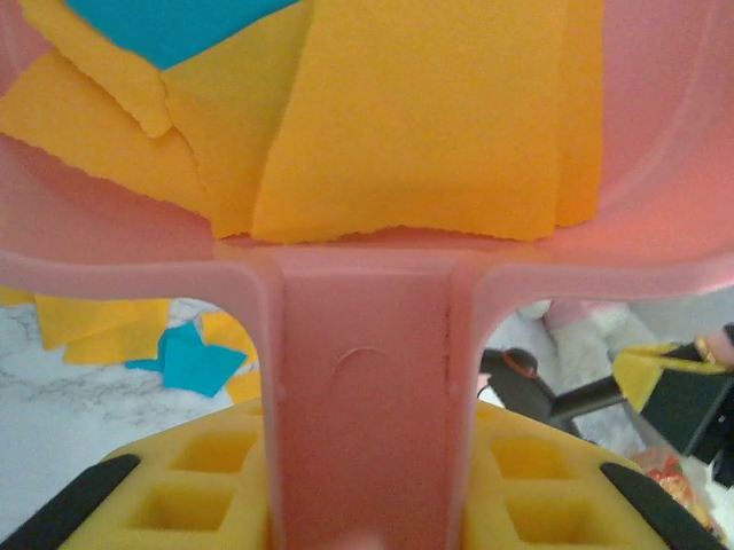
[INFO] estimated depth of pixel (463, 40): 2.8 inches
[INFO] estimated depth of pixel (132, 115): 3.0 inches
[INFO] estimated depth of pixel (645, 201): 3.0 inches
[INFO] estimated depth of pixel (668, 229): 2.7 inches
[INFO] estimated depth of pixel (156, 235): 2.9 inches
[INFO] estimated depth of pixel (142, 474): 2.4 inches
